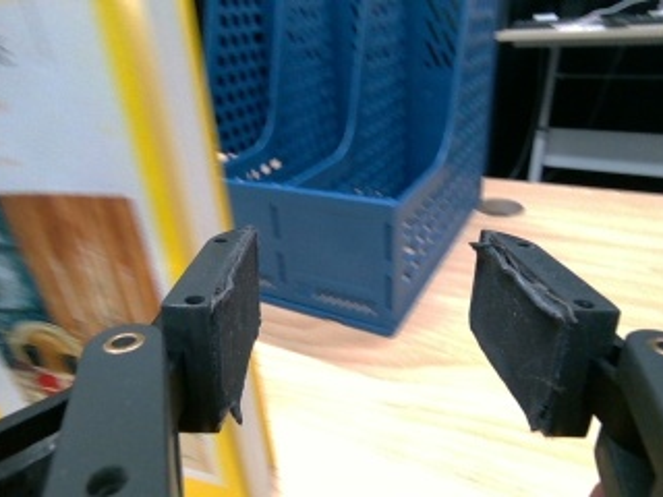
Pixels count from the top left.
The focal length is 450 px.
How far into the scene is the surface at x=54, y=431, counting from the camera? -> About 69 mm from the camera.
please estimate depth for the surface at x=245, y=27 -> It's 459 mm away.
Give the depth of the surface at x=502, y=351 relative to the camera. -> 91 mm or so.
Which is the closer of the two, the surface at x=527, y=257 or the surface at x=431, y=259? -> It's the surface at x=527, y=257.
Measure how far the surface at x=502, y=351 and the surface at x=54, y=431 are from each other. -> Estimated: 80 mm.
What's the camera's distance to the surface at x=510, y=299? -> Roughly 86 mm from the viewpoint.
